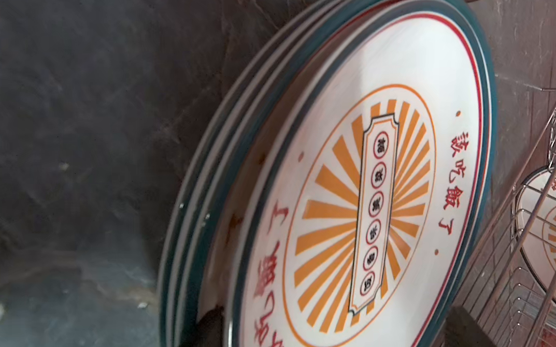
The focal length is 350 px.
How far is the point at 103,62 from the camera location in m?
0.100

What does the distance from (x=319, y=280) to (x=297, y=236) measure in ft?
0.089

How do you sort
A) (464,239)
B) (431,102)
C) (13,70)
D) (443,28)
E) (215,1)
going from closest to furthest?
(13,70), (215,1), (443,28), (431,102), (464,239)

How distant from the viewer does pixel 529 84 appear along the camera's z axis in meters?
0.328

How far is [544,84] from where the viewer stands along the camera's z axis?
36.2 cm

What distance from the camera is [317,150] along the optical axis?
0.383ft

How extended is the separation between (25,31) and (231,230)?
65 millimetres

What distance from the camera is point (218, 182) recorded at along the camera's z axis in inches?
3.67

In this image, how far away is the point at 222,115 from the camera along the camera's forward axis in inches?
3.90

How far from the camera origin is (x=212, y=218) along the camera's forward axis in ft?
0.310

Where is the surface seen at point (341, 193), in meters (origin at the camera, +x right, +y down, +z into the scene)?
(0.025, 0.007, 0.137)

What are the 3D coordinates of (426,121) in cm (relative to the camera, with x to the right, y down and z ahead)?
(7.4, -2.4, 16.4)

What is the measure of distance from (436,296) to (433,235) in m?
0.037

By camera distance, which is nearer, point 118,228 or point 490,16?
point 118,228

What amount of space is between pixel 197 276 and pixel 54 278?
1.68 inches

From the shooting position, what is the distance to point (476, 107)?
180mm

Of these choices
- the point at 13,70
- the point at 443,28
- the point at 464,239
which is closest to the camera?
the point at 13,70

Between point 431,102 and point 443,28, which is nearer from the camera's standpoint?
point 443,28

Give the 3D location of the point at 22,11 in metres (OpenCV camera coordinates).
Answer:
(-0.058, -0.036, 0.088)

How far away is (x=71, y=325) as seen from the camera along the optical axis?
0.119 m

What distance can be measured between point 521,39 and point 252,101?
312 mm

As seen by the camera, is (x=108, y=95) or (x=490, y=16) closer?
(x=108, y=95)
